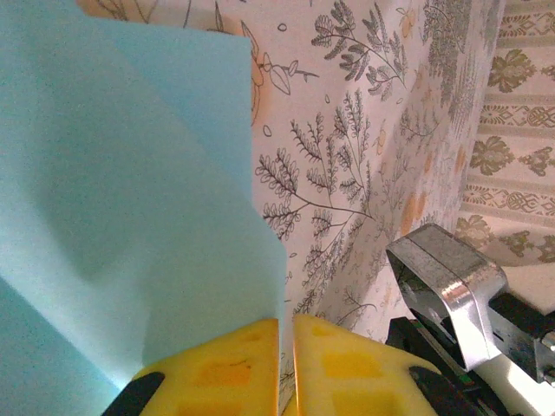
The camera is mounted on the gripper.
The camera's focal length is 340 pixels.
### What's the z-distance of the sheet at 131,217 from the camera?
6.5cm

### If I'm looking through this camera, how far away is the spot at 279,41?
9.8cm

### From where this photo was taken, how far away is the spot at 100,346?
6.5cm

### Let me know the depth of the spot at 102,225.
6.1cm

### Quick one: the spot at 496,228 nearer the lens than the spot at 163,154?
No

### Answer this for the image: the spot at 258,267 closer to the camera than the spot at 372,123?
Yes

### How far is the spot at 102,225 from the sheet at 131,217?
0.5cm

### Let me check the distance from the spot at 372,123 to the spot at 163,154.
12.7cm

